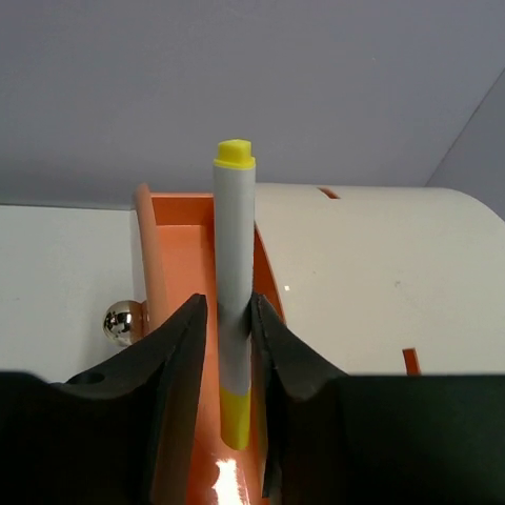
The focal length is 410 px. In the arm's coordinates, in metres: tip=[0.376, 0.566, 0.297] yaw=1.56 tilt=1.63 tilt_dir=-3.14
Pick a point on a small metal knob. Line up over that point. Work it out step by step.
Small metal knob: pixel (121, 321)
Where the gripper would land: (227, 304)
Error right in the image ≈ -0.043 m
Error up in the image ≈ 0.024 m (as if seen from straight overhead; perspective puts the point's pixel below the landing spot)
Image right, in the arm's axes = (cos(yaw), sin(yaw)) = (cos(1.56), sin(1.56)) = (0.011, 1.000)
Image up, in the arm's axes = (-sin(yaw), cos(yaw)) = (-1.000, 0.011)
Move = error right · image right + error up · image up = -0.043 · (0.011, 1.000) + 0.024 · (-1.000, 0.011) = (-0.024, -0.043) m
Goal = tip + move = (0.376, 0.566) + (-0.024, -0.043) = (0.352, 0.523) m
Length of the move = √((-0.024)² + (-0.043)²) = 0.049 m
Already lined up (within 0.02 m)? 0.049 ≥ 0.02, so no
